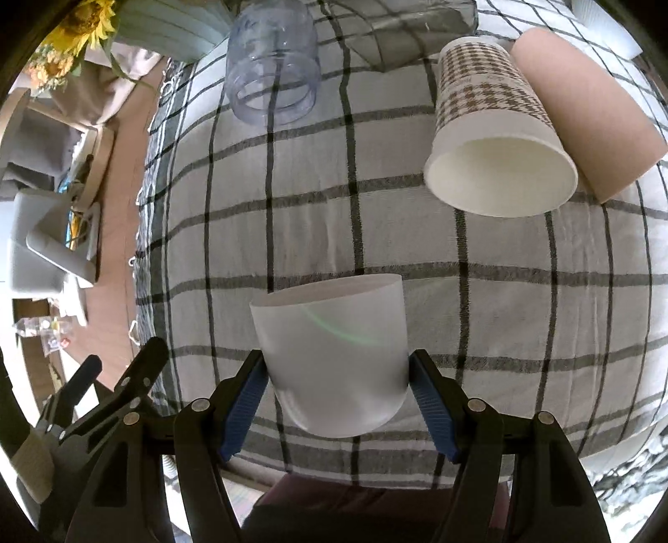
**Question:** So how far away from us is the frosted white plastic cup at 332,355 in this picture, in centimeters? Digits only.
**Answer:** 8.3

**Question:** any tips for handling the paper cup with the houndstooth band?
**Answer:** Grip it lightly around the side, since paper walls crush easily.

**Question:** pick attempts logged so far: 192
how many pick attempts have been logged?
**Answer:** 192 pick attempts have been logged so far.

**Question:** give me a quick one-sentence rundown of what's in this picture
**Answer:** A black two-fingered gripper with blue pads is around a white cup on a plaid cloth, with other cups and a yellow flower nearby.

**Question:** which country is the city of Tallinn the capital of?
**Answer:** Tallinn is the capital of Estonia.

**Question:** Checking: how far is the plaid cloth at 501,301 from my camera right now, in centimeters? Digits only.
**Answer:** 12.2

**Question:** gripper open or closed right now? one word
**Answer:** Open

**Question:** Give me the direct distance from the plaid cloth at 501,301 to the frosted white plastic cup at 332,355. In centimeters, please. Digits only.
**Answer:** 10.2

